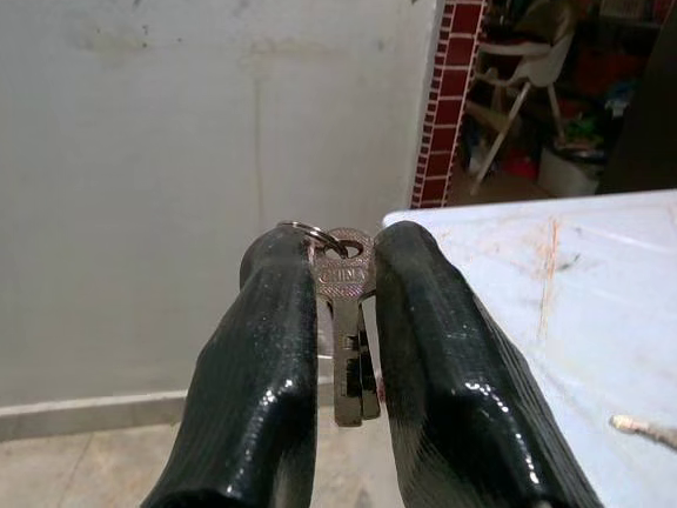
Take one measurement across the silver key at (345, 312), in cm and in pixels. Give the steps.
Actual size ≈ 4.0 cm
Endpoints: (340, 228), (353, 424)
Size in the image = √((353 - 340)² + (424 - 228)²) = 196 px
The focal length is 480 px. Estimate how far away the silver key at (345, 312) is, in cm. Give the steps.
Distance from the camera = focal length × actual size / size in the image = 480 × 4.0 / 196 = 9.8 cm
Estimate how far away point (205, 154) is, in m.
0.84
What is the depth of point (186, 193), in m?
0.86
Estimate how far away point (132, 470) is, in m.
0.99
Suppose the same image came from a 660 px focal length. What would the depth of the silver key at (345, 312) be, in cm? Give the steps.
Distance from the camera = focal length × actual size / size in the image = 660 × 4.0 / 196 = 13.5 cm
